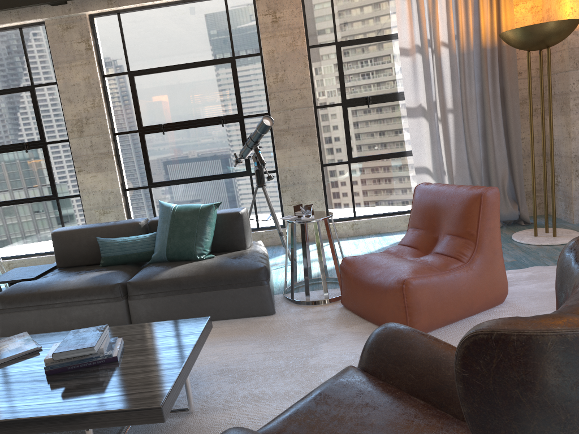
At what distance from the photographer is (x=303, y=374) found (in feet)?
8.59

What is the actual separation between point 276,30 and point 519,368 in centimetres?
492

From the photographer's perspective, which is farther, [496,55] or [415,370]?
[496,55]

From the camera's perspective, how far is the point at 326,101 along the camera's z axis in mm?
5357

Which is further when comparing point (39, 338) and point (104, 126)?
point (104, 126)

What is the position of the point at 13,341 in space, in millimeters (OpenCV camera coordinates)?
(-1491, 674, 2713)

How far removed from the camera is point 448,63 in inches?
197

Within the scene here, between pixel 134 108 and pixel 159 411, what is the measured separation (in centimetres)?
423

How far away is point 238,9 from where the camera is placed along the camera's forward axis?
17.2 ft

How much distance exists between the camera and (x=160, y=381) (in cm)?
210

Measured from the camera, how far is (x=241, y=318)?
3.54 m

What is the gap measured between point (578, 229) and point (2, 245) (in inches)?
243

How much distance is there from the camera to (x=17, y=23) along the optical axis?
5.28m

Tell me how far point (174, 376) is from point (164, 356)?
227 millimetres

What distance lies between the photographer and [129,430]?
2308mm

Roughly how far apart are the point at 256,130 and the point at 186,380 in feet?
9.20

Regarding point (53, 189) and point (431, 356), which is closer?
point (431, 356)

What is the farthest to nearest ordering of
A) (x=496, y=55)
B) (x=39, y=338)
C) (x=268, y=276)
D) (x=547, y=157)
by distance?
1. (x=547, y=157)
2. (x=496, y=55)
3. (x=268, y=276)
4. (x=39, y=338)

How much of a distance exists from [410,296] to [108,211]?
394 cm

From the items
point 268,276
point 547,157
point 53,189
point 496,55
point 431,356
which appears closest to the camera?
point 431,356

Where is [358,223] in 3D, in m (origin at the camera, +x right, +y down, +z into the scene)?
(0.76, 0.07, 5.52)

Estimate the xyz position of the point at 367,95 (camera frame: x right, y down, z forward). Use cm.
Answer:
(83, -129, 532)

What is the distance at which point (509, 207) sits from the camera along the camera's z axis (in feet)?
16.3
